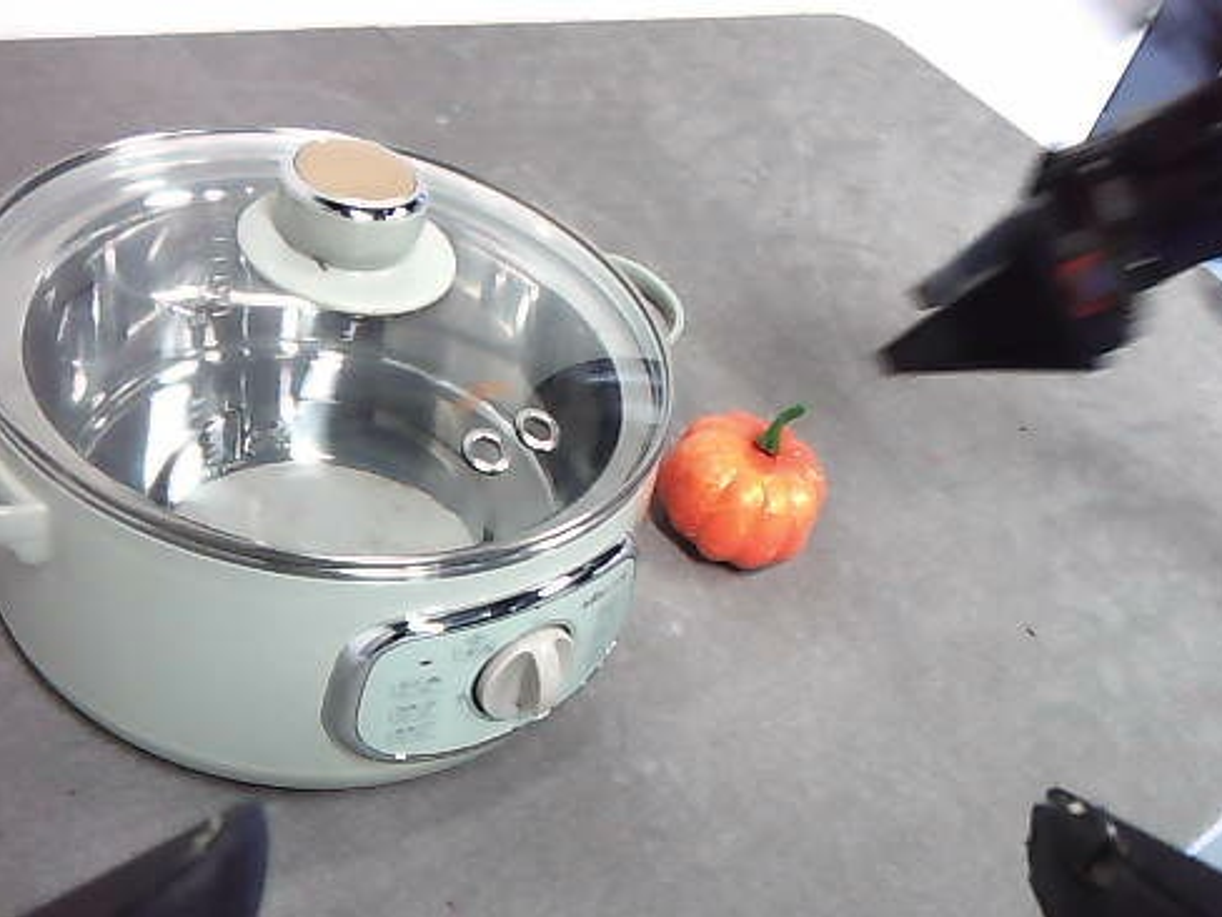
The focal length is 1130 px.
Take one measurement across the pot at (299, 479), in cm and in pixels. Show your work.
Physical size ≈ 22.1 cm
Edges: (126, 739), (416, 158)
Apparent size = √((416 - 126)² + (739 - 158)²) = 649 px
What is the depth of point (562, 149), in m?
0.81
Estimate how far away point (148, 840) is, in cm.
40.6
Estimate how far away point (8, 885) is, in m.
0.38
